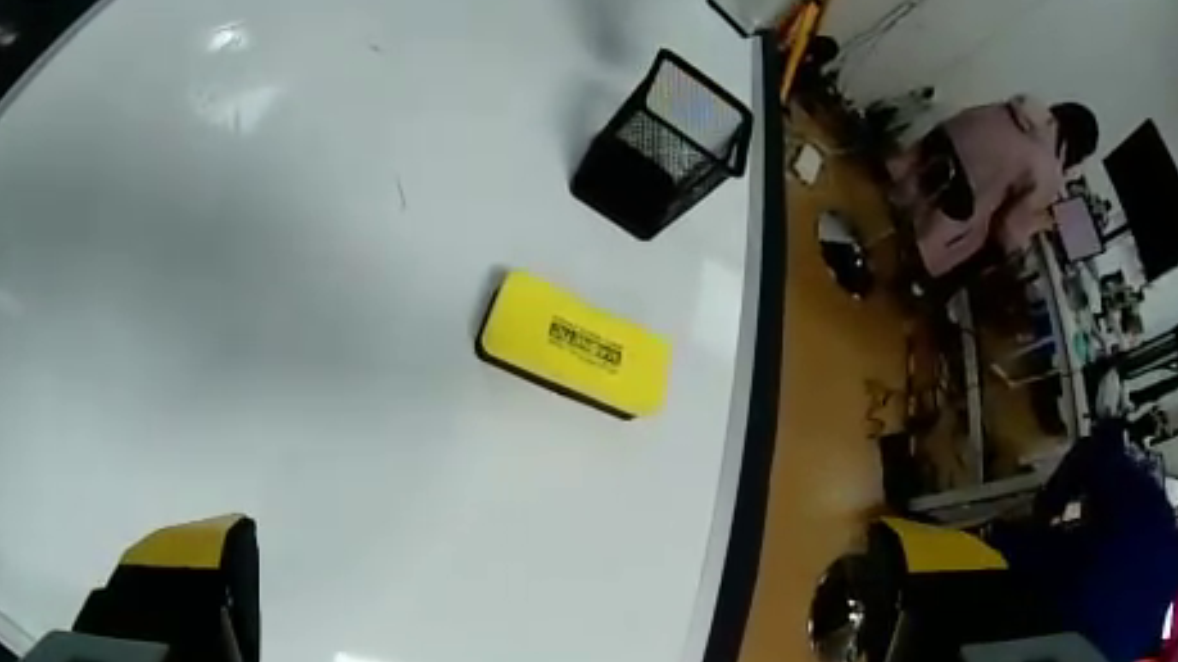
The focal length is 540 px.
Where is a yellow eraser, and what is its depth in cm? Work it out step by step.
Position in the image: (545, 334)
Opposite edges: (491, 310), (665, 386)
Size in the image = sqrt((665 - 491)^2 + (386 - 310)^2) = 190 px
True size: about 11.1 cm
Depth = focal length * true size / size in the image = 540 * 11.1 / 190 = 31.5 cm
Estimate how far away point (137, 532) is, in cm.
18.2
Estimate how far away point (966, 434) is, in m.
1.761
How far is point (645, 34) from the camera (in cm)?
49.9
